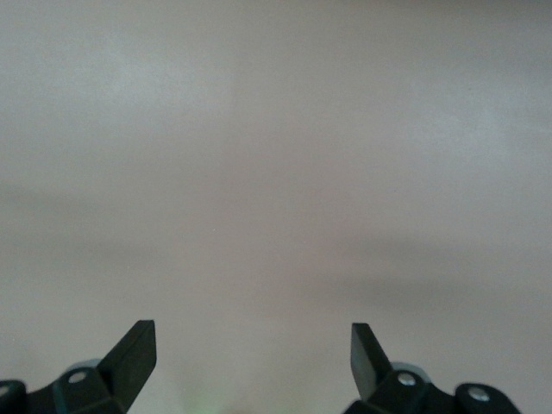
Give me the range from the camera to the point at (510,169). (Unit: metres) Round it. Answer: 0.55 metres
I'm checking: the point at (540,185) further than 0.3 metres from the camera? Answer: yes
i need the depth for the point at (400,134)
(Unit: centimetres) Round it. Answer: 54 centimetres
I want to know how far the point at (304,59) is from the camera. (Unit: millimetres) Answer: 525 millimetres
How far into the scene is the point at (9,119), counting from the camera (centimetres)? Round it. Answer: 54 centimetres
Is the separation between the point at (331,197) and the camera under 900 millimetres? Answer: yes
